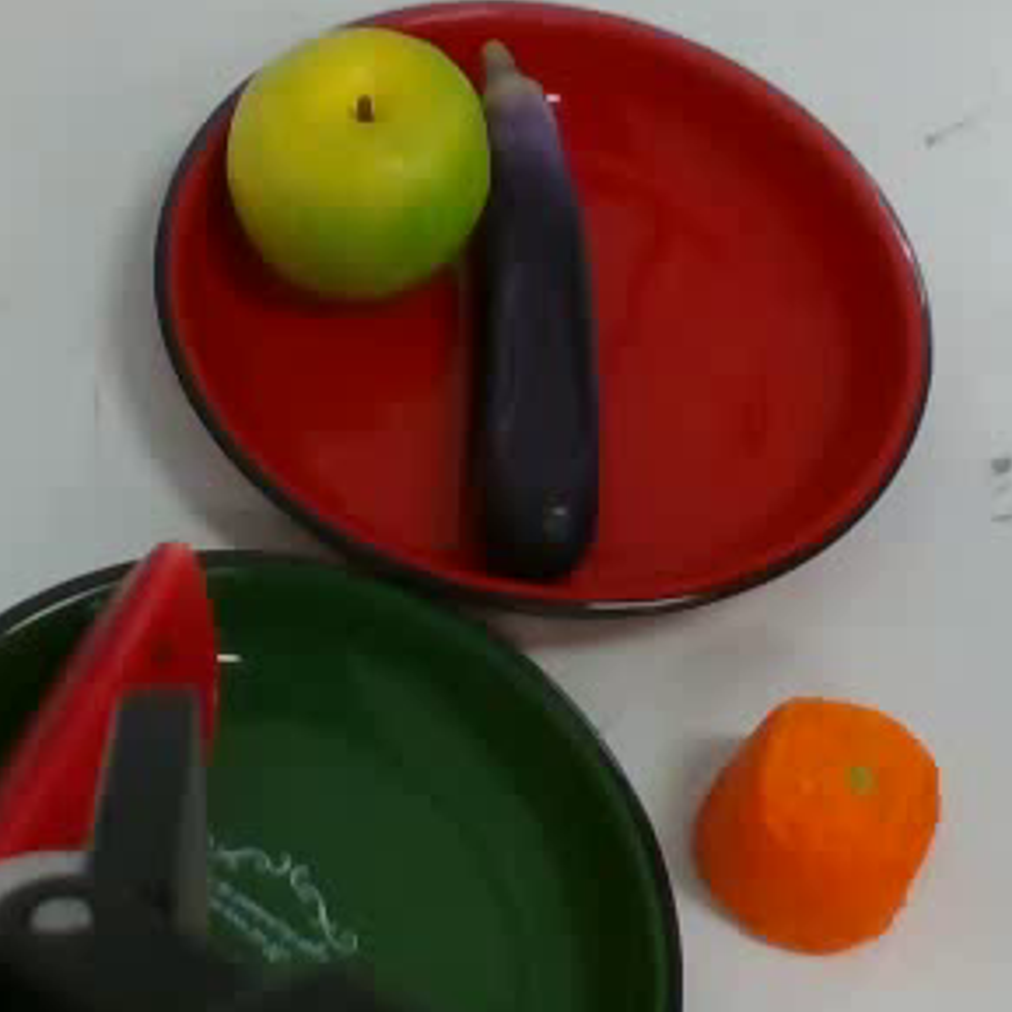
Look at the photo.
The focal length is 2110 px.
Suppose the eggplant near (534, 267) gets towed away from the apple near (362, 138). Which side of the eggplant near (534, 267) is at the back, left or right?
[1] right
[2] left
2
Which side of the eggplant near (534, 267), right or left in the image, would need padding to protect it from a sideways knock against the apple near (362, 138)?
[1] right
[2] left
2
